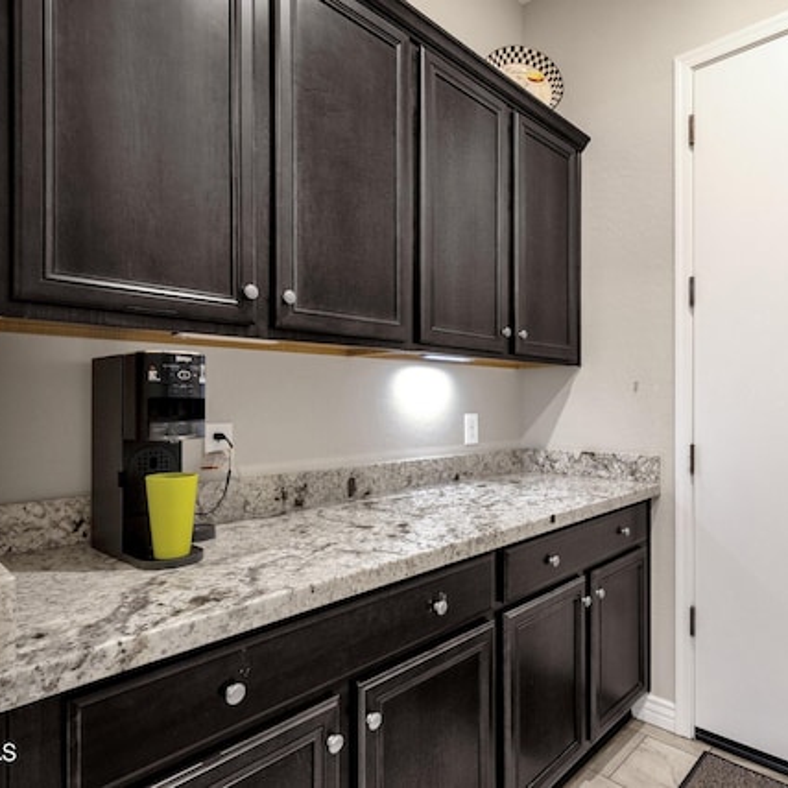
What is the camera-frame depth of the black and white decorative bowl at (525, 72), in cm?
235.4
